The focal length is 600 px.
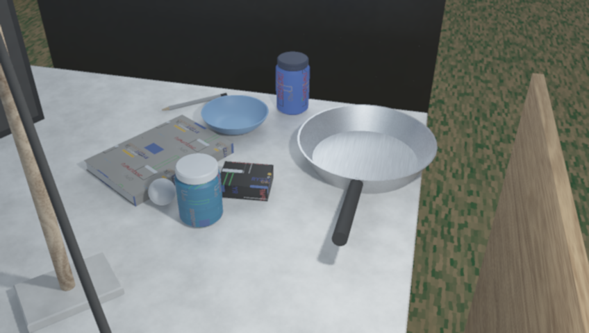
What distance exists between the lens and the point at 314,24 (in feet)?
4.885

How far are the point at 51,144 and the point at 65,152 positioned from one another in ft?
0.141

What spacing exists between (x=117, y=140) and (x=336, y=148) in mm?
405

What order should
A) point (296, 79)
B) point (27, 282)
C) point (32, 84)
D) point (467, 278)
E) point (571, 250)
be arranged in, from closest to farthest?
point (571, 250), point (27, 282), point (32, 84), point (296, 79), point (467, 278)

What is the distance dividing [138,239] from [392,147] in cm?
47.9

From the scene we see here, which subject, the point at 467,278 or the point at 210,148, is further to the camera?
the point at 467,278

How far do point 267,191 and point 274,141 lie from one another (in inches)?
6.93

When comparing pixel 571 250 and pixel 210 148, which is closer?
pixel 571 250

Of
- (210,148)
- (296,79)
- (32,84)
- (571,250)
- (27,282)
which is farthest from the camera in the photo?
(296,79)

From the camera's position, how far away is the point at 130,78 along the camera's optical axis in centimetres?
131.2

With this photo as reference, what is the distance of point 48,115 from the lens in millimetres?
1182

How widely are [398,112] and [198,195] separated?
0.435m

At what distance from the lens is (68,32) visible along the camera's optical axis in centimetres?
166.7

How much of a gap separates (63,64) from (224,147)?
0.903 meters

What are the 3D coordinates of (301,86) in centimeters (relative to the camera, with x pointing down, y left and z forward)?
(-15.4, -1.3, 115.2)

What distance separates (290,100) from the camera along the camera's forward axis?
116.6cm

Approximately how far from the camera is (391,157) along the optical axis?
3.505 ft

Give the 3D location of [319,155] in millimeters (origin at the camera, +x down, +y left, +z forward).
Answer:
(-20, -44, 1072)

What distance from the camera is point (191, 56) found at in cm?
162.1

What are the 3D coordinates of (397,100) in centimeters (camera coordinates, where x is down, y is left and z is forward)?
(-17.2, -26.7, 155.6)

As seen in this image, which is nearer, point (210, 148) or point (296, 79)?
point (210, 148)

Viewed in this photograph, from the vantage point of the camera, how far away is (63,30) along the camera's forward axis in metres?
1.667

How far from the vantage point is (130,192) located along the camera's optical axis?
0.952 metres
